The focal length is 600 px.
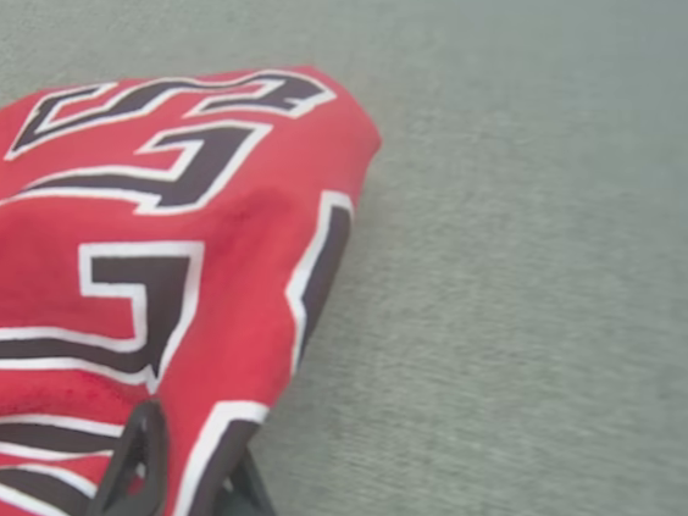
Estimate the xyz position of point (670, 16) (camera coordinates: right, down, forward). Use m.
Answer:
(0.103, -0.077, 0.246)

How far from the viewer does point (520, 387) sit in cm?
13.4

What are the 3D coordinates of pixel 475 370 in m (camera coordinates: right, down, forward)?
(0.026, 0.024, 0.135)

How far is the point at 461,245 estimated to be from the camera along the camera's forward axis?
159mm

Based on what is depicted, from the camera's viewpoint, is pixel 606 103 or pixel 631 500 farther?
pixel 606 103

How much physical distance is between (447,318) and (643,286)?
0.146 ft

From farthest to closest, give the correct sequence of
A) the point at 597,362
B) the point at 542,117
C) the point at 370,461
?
the point at 542,117 > the point at 597,362 > the point at 370,461

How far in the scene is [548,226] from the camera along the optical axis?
0.166 m

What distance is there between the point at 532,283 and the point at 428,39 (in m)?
0.107

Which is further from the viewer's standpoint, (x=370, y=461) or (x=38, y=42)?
(x=38, y=42)

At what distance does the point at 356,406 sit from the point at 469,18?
0.160m

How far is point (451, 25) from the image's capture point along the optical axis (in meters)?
0.234

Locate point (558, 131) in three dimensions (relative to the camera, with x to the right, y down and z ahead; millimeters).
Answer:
(55, -33, 193)

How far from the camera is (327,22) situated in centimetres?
23.2

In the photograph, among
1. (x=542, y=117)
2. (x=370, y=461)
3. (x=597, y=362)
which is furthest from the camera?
(x=542, y=117)

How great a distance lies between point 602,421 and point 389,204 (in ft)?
0.229

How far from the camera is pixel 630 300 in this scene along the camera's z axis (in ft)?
0.500

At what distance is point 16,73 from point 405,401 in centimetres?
17.5

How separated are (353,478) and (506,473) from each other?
2.9cm

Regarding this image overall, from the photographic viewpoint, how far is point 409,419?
0.413 feet

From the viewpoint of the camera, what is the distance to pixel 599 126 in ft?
0.643

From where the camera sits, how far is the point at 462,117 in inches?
7.64
